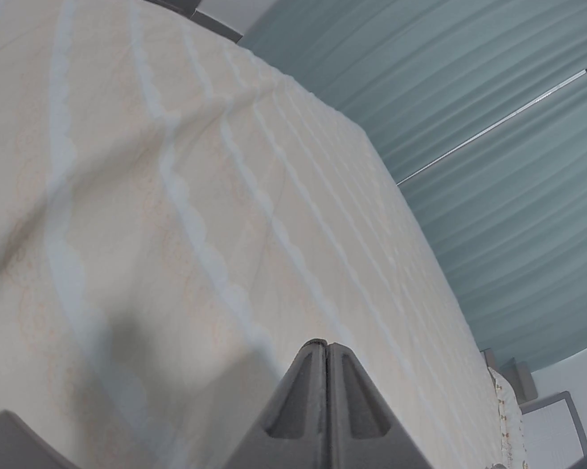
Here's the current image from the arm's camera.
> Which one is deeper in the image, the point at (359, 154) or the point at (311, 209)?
The point at (359, 154).
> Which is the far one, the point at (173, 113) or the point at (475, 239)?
The point at (475, 239).
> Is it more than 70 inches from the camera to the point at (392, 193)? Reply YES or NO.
NO.
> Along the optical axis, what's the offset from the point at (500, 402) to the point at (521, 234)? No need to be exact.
Around 8 inches.
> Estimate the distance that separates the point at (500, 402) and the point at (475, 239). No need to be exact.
Around 35 inches.
